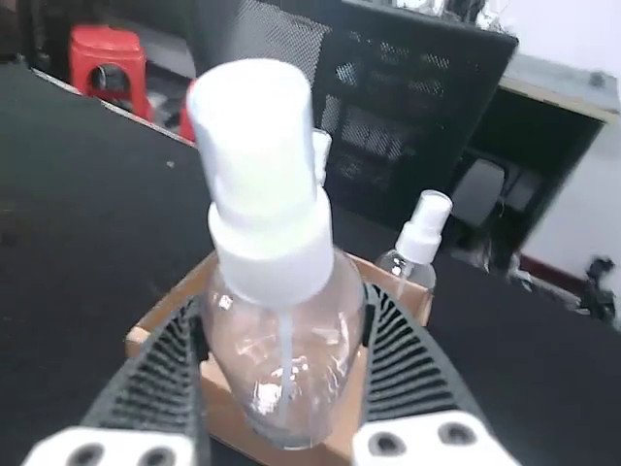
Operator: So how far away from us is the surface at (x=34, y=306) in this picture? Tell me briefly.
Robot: The estimated depth of the surface at (x=34, y=306) from the camera is 0.308m.
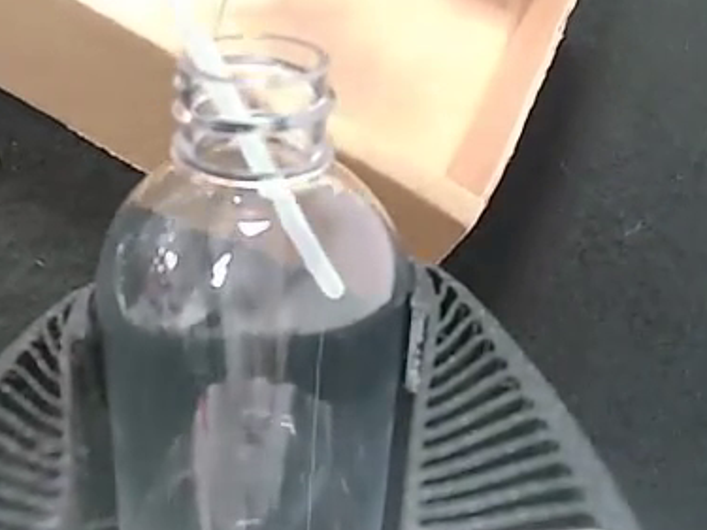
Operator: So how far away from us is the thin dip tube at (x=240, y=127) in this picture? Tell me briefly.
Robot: The estimated depth of the thin dip tube at (x=240, y=127) from the camera is 0.103m.
